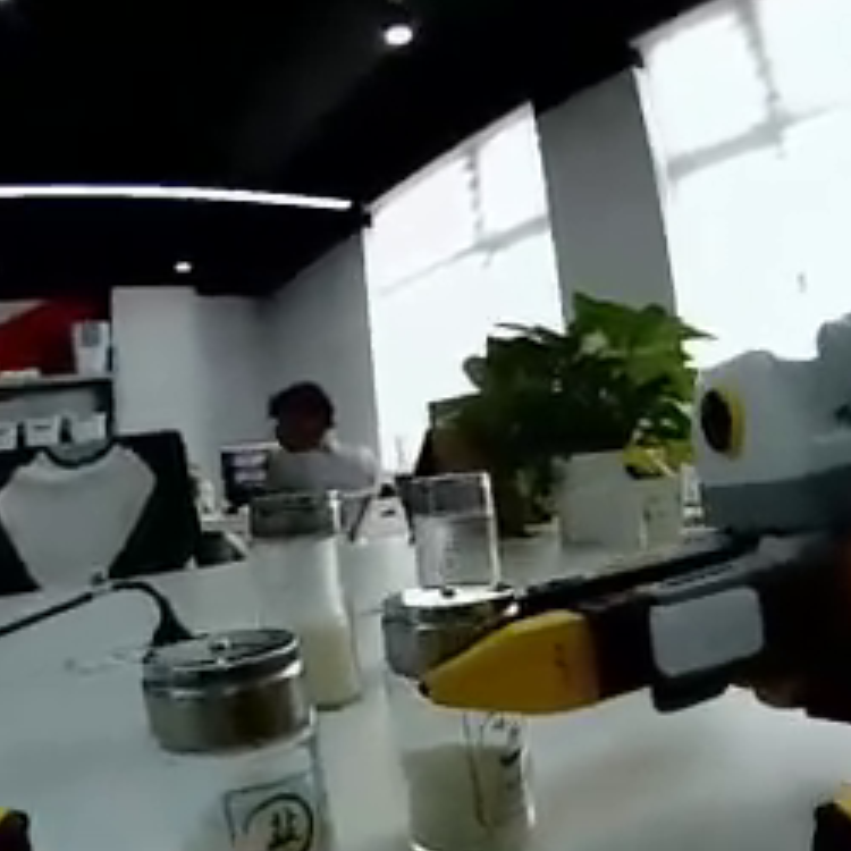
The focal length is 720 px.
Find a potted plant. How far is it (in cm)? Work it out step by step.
Position in the image: (576, 413)
Opposite edges: (557, 512), (595, 297)
Apparent span = sqrt((595 - 557)^2 + (512 - 297)^2) = 218 px
Actual span: about 31.9 cm
Distance = focal length * actual span / apparent span = 720 * 31.9 / 218 = 105.4 cm
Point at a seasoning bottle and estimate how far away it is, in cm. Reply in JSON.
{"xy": [468, 805], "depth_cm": 20.7}
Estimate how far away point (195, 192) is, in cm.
349.9
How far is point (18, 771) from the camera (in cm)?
30.0
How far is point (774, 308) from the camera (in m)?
2.306
